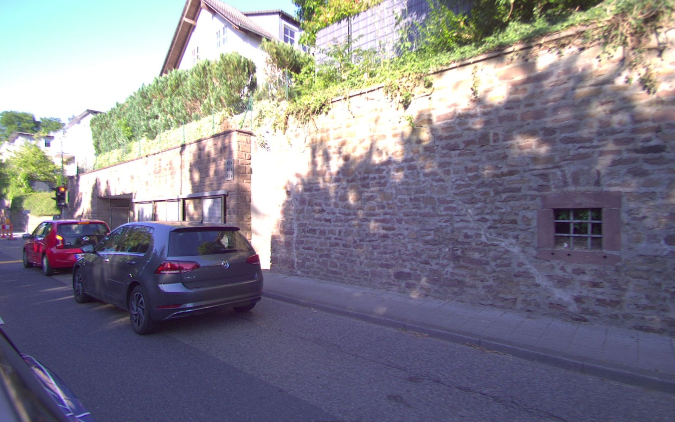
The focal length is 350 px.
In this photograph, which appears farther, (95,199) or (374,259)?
(95,199)

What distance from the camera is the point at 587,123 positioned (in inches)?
180

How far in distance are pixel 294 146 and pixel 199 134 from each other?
6.77m

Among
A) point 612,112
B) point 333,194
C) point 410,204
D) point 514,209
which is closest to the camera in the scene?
point 612,112

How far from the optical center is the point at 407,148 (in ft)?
20.4

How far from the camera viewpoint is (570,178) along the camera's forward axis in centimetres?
468

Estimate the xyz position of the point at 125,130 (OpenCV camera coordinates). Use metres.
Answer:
(-10.81, -4.01, 18.33)

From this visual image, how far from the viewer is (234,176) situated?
33.1ft

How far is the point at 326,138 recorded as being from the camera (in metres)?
7.52

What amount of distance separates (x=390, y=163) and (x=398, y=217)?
986 millimetres

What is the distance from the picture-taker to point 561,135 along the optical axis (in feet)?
15.6

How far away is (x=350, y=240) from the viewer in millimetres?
7178

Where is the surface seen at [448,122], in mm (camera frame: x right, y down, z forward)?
(1889, -1384, 5699)

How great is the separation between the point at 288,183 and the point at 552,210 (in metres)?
5.52

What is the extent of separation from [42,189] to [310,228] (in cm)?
4526

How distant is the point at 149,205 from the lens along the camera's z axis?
1376cm

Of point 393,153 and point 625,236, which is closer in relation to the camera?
point 625,236

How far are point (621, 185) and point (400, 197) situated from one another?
309 centimetres

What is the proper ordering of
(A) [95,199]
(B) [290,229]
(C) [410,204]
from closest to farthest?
1. (C) [410,204]
2. (B) [290,229]
3. (A) [95,199]

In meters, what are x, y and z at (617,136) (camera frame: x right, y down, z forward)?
(3.56, -0.89, 4.38)

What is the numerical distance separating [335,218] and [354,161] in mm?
1255

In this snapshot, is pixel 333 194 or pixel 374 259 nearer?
pixel 374 259

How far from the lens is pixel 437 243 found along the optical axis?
5949mm
